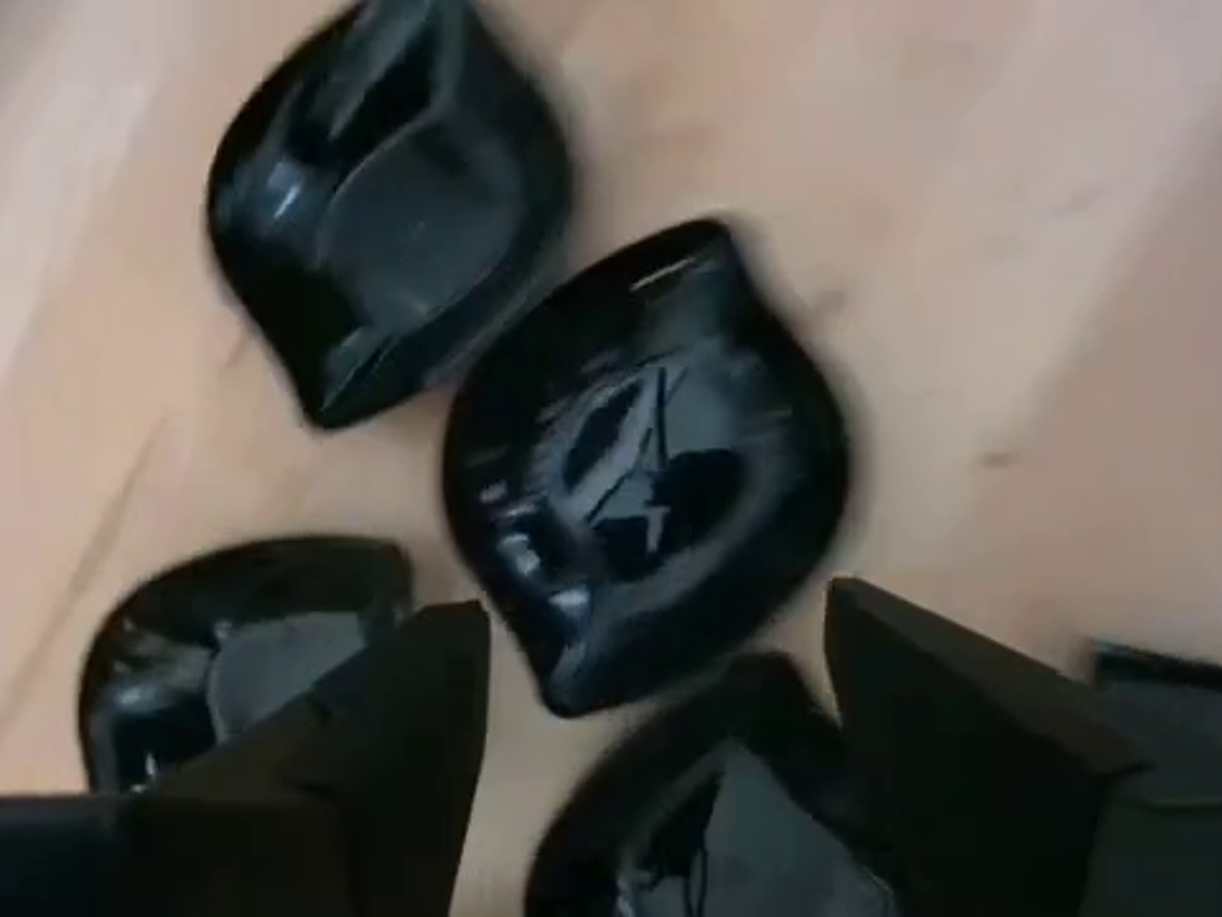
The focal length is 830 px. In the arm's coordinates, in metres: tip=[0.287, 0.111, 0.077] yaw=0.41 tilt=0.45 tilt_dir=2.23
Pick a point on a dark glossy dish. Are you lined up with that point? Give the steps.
Dark glossy dish: at (650, 444)
Where the gripper would land: (660, 584)
Offset right in the picture: about -0.002 m
Offset up in the picture: about 0.029 m
Picture right, in the arm's axes = (cos(yaw), sin(yaw)) = (cos(0.41), sin(0.41)) = (0.917, 0.399)
Picture up, in the arm's axes = (-sin(yaw), cos(yaw)) = (-0.399, 0.917)
Move = offset right * picture right + offset up * picture up = -0.002 * (0.917, 0.399) + 0.029 * (-0.399, 0.917) = (-0.013, 0.026) m
Target = tip + move = (0.287, 0.111) + (-0.013, 0.026) = (0.274, 0.137) m
Length of the move = sqrt((-0.013)^2 + 0.026^2) = 0.029 m
Lined up (within 0.02 m)? 0.029 >= 0.02, so no
